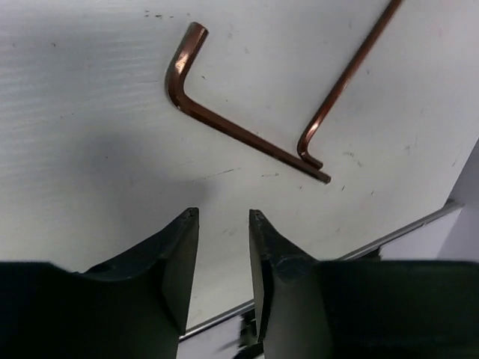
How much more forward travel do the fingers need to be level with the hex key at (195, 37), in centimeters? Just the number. 5.9
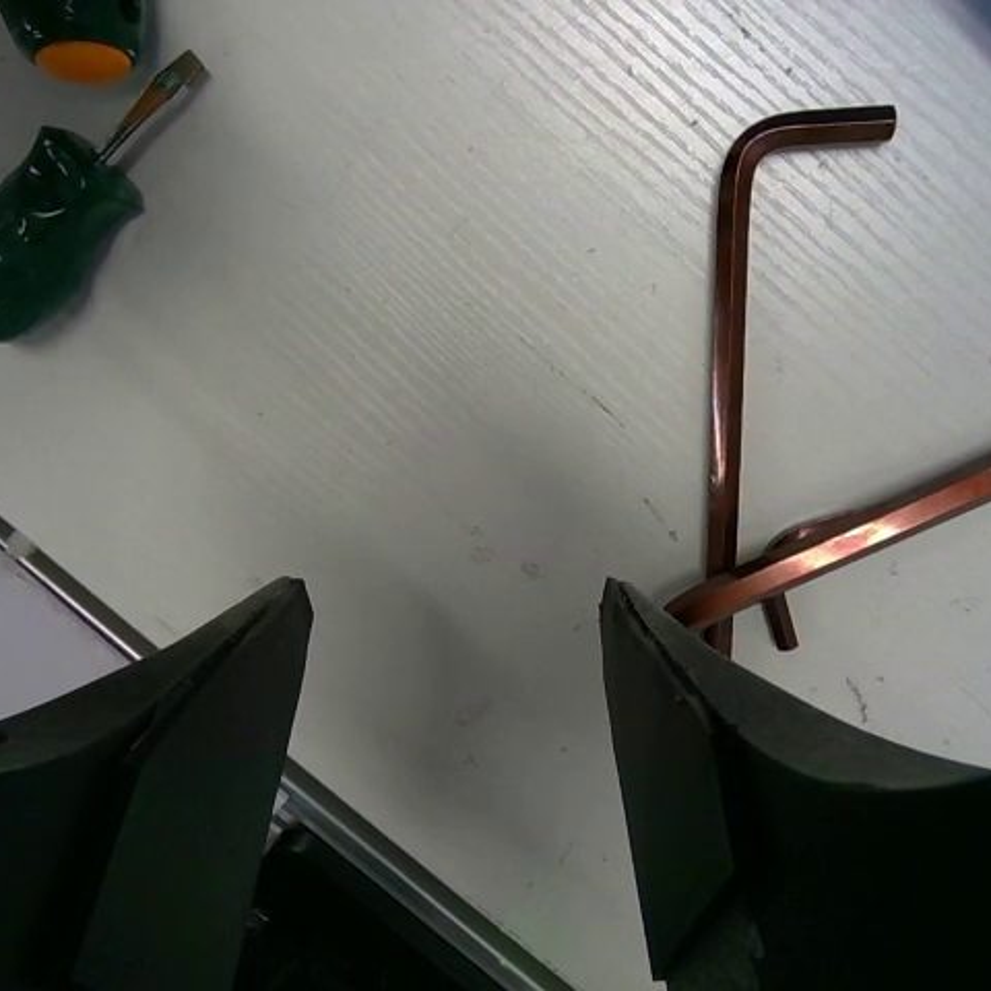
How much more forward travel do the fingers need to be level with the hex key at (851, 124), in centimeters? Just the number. 10.8
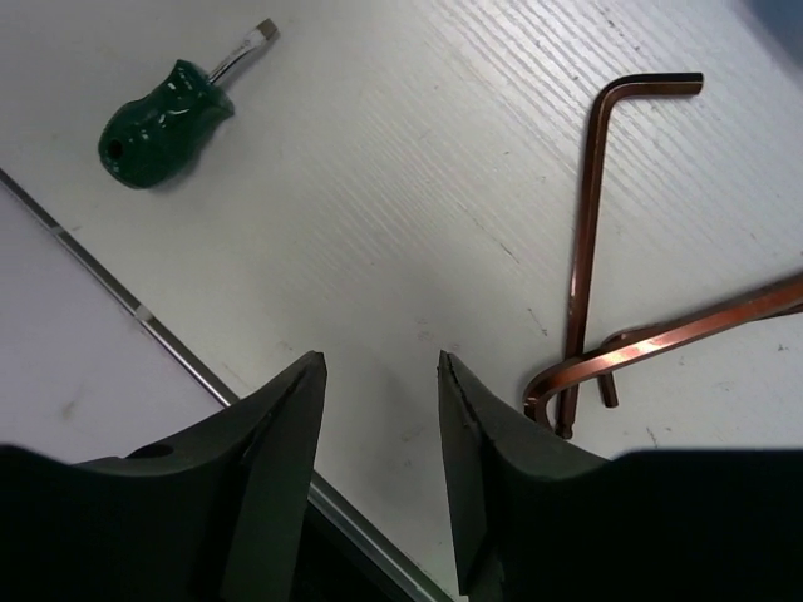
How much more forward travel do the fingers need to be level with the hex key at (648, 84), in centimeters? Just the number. 10.3
